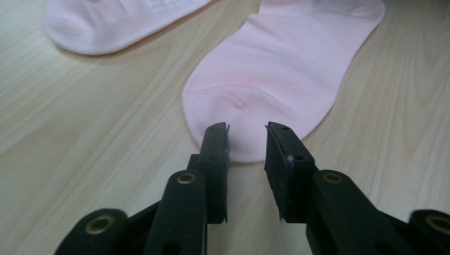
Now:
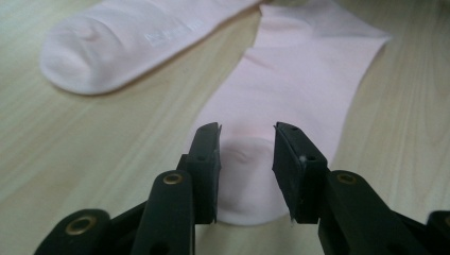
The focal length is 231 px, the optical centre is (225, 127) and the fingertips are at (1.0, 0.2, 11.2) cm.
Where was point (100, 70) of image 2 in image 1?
[103, 31]
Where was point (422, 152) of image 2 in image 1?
[412, 111]
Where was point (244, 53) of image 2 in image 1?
[247, 18]
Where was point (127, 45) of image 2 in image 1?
[130, 9]
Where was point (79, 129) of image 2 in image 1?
[82, 86]
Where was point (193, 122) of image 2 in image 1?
[190, 76]
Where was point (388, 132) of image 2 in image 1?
[381, 93]
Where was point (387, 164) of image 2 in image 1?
[379, 121]
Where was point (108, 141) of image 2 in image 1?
[112, 97]
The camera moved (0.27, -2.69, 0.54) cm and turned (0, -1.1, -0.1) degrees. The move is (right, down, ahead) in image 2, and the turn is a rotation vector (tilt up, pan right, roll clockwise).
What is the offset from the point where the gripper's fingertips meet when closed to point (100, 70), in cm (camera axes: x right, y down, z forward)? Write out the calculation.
In image 1: (103, 31)
Lens distortion: small
Without the rotation = (103, 31) rotated by (0, 1.1, 0.1) degrees = (109, 32)
Parallax in y = 32 - 70 = -38 px
Pixels from centre = 32 - 127 = -95 px
Depth = (focal length × move down - pixels from centre × move ahead) / parallax = (231 × (-2.69) - (-95) × 0.54) / (-38) = (-621.39 - (-51.3)) / (-38) = -570.09 / (-38) = 15.0 cm
Right of the camera = (x - centre x) × depth / focal length = (100 - 225) × 15.0 / 231 = -8.1 cm
Down from the camera = (y - centre y) × depth / focal length = (70 - 127) × 15.0 / 231 = -3.7 cm
From the fingertips = (right, down, depth) - fingertips = (-8.1, -3.7, 15.0) - (1.0, 0.2, 11.2) = (-9.1, -3.9, 3.8) cm
Is that point where the fingertips would close? no
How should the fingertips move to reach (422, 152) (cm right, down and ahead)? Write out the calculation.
In image 1: (412, 111)
Lens distortion: small
Without the rotation = (412, 111) rotated by (0, 1.1, 0.1) degrees = (419, 111)
Parallax in y = 111 - 152 = -41 px
Pixels from centre = 111 - 127 = -16 px
Depth = (focal length × move down - pixels from centre × move ahead) / parallax = (231 × (-2.69) - (-16) × 0.54) / (-41) = (-621.39 - (-8.64)) / (-41) = -612.75 / (-41) = 14.9 cm
Right of the camera ≈ 12.9 cm
Down from the camera ≈ 1.6 cm
From the fingertips = (right, down, depth) - fingertips = (12.9, 1.6, 14.9) - (1.0, 0.2, 11.2) = (11.9, 1.4, 3.7) cm
Is that point where the fingertips would close? no
